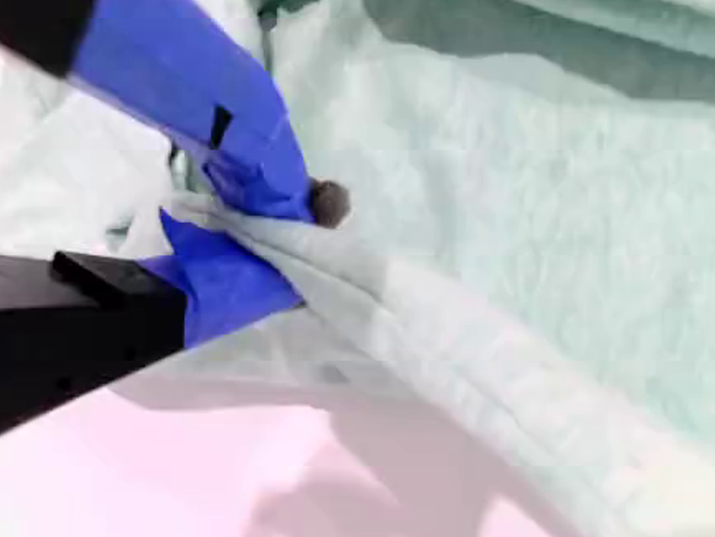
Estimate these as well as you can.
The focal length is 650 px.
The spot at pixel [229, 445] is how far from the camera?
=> The spot at pixel [229, 445] sits about 17.0 centimetres away.
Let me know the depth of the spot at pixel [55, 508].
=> It's roughly 18.5 centimetres from the lens.
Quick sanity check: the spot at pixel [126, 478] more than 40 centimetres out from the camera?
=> no
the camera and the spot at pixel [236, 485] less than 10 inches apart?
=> yes
